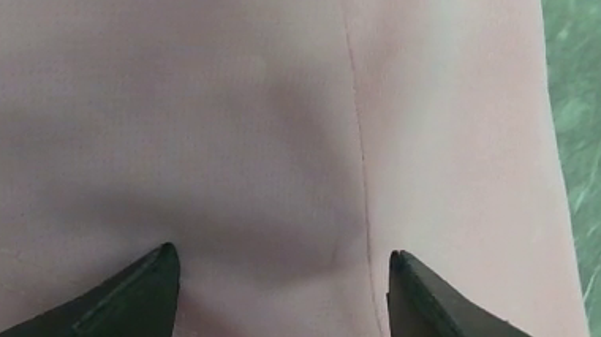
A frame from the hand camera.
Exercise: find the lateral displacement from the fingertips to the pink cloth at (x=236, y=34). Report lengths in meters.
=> About 0.010 metres left.
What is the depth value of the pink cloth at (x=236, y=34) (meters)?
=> About 0.143 metres.
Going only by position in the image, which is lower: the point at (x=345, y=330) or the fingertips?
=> In the image, the point at (x=345, y=330) appears lower than the fingertips.
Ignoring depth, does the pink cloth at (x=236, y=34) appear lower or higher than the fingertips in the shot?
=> The pink cloth at (x=236, y=34) is higher in the shot.
